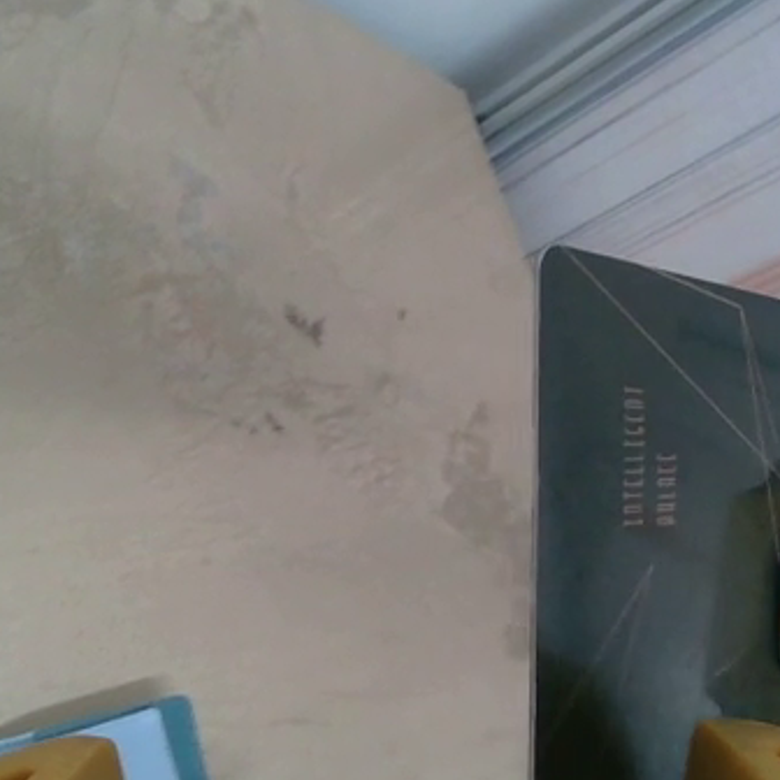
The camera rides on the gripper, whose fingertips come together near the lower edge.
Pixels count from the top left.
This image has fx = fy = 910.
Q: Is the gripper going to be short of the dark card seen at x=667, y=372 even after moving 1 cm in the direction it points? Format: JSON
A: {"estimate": true}
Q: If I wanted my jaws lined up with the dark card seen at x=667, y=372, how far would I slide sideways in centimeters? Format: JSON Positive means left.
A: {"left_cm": -3.0}
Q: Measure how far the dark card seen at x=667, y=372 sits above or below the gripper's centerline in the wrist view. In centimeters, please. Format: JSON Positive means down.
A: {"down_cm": -3.5}
